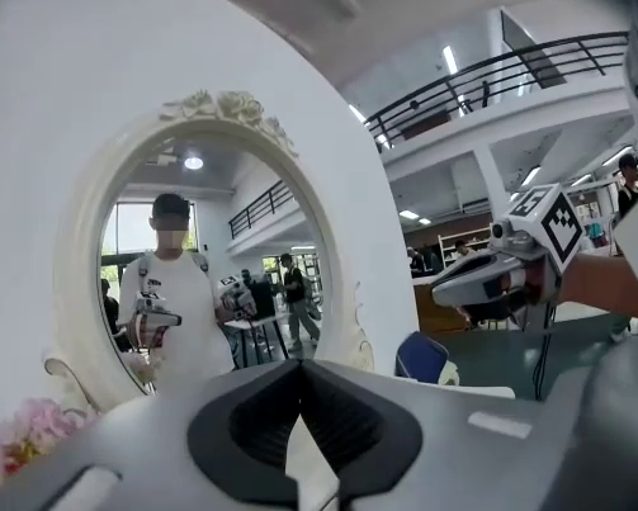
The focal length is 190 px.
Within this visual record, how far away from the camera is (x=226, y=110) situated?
0.955ft

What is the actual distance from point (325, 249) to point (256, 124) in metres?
0.326

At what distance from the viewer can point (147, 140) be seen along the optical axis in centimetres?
19.2

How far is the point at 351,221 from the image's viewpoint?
578mm

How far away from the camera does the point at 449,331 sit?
213.8 centimetres

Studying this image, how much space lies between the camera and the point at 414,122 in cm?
245.6

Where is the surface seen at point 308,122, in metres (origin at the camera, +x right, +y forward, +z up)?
(-0.023, 0.520, 0.403)

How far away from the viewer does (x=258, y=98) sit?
368 millimetres

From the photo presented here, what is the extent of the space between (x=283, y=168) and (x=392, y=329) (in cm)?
69.1

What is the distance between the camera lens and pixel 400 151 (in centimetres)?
248.8

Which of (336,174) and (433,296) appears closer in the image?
(433,296)

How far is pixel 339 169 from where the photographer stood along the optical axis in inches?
23.29

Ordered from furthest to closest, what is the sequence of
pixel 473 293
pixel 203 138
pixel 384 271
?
pixel 384 271
pixel 203 138
pixel 473 293

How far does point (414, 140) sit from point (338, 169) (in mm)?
2469

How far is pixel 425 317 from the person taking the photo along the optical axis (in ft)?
7.719

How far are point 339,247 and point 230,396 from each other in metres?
0.439

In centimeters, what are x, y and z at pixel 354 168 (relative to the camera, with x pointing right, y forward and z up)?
(13.8, 69.8, 33.2)

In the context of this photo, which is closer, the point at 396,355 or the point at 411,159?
the point at 396,355

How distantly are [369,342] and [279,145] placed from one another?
57.9 cm

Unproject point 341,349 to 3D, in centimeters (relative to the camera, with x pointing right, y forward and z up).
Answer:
(5.6, 41.1, -21.5)

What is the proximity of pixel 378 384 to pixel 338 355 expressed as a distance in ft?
1.214

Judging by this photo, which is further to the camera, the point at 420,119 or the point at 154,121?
the point at 420,119

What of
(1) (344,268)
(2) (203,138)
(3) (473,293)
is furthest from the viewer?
(1) (344,268)
